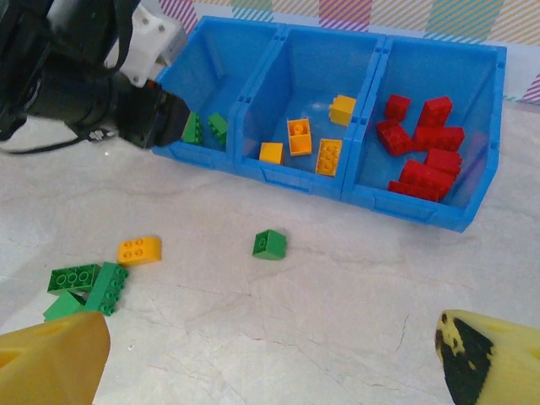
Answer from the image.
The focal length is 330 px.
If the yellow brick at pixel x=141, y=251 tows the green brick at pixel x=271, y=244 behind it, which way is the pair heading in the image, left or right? left
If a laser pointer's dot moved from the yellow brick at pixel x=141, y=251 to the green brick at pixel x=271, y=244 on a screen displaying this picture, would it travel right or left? right
